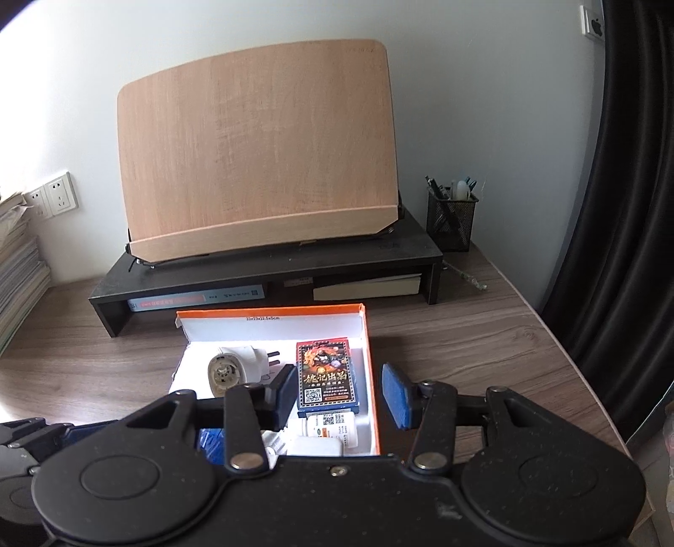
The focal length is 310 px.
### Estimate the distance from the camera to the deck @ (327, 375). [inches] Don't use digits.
Twelve inches.

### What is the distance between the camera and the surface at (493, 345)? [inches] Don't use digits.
Thirteen inches.

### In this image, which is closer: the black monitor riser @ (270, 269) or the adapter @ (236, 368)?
The adapter.

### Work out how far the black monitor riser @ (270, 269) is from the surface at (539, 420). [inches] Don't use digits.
Thirteen inches.

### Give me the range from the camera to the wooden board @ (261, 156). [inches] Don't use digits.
Fourteen inches.

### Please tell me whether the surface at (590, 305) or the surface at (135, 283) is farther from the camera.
The surface at (590, 305).

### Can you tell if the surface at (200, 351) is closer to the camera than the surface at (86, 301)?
Yes.

